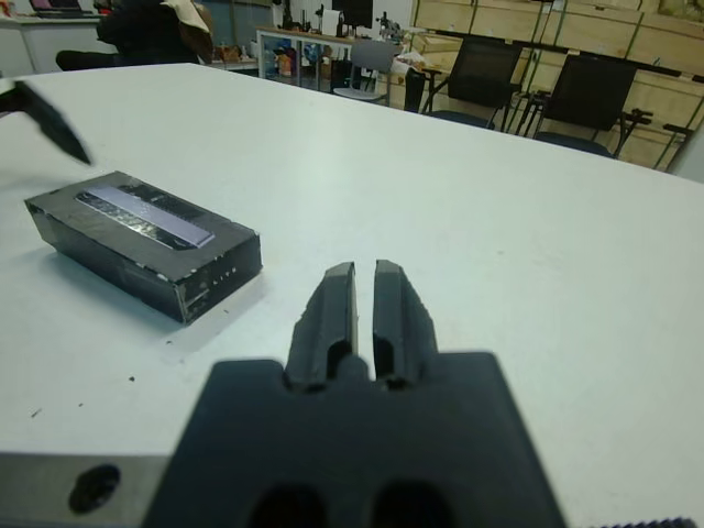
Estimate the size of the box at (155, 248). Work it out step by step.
True span: about 12.3 cm
Edges: (36, 196), (240, 286)
Span in pixels = sqrt((240 - 36)^2 + (286 - 196)^2) = 223 px
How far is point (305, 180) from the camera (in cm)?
30.6
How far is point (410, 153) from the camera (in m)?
0.405
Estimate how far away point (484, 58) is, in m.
2.167
